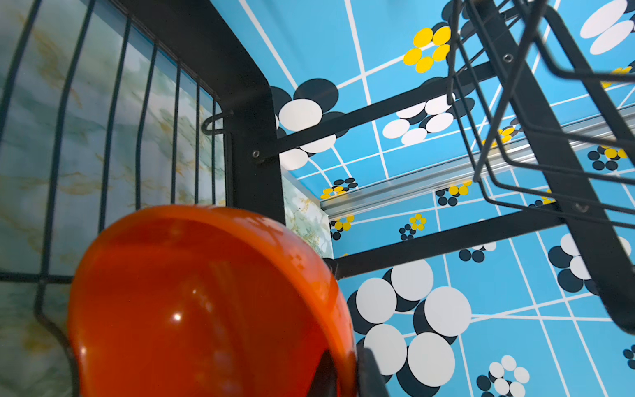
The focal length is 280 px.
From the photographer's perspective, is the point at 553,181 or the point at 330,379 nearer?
the point at 330,379

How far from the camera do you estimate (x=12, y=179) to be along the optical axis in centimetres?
13.0

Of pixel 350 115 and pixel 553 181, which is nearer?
pixel 553 181

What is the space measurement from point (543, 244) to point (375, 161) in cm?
30.1

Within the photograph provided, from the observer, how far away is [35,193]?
0.135 m

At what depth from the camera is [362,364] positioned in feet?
0.267

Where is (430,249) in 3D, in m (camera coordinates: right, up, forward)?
(0.066, -0.028, 0.155)

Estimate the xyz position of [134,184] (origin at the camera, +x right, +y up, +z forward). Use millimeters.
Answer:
(-113, 8, 182)

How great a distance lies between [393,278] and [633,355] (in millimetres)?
337

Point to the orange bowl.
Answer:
(202, 329)

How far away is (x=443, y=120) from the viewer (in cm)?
39.9

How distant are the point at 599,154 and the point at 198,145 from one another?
62.6 cm

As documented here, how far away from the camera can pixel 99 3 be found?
174 mm

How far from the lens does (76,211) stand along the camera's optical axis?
0.488 ft

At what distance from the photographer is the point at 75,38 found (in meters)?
0.170

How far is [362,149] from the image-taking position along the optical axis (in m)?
0.442

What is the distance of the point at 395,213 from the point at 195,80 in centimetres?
41.0

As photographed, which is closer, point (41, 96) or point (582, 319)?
point (41, 96)
